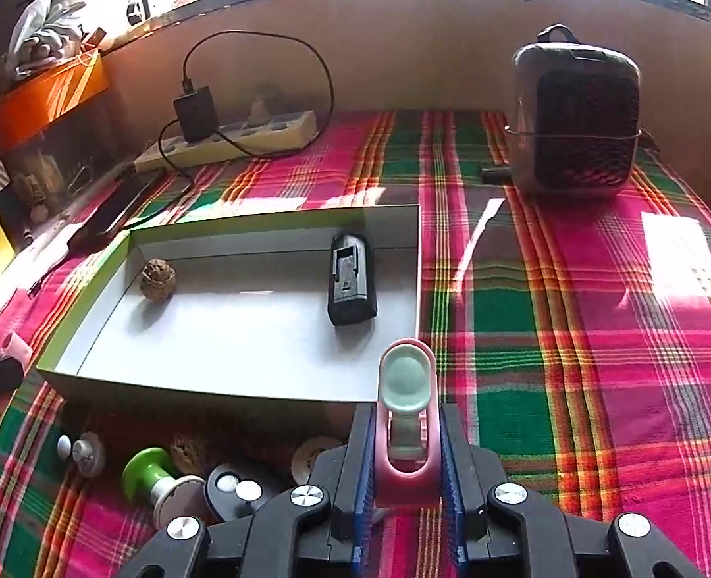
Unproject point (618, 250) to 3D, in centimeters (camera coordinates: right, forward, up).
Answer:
(19.5, 25.7, 3.2)

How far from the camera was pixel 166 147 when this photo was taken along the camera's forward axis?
50.2 centimetres

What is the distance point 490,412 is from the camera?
0.18 metres

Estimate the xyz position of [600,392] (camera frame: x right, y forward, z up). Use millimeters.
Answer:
(126, 177, -53)

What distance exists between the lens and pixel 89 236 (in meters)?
0.37

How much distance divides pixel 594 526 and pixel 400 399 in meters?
0.06

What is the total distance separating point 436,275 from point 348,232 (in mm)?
67

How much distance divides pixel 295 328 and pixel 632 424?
0.646 feet

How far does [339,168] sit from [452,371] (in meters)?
0.26

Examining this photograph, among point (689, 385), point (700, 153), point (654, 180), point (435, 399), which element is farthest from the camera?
point (700, 153)

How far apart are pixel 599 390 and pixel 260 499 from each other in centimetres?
17.3

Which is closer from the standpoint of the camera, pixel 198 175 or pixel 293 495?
pixel 293 495

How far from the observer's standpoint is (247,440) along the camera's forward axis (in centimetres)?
19.0

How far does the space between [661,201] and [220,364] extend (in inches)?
15.86

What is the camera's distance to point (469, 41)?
1.448 feet

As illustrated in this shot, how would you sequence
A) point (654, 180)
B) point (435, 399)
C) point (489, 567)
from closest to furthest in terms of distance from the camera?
point (489, 567) → point (435, 399) → point (654, 180)

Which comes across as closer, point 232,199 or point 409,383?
point 409,383

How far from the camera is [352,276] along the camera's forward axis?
0.778 feet

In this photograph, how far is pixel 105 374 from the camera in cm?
23.8

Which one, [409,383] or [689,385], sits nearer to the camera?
[409,383]

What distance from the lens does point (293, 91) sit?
1.757 feet

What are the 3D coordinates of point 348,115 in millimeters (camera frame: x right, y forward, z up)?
(-14, 533, 243)

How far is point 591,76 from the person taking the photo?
23.6cm
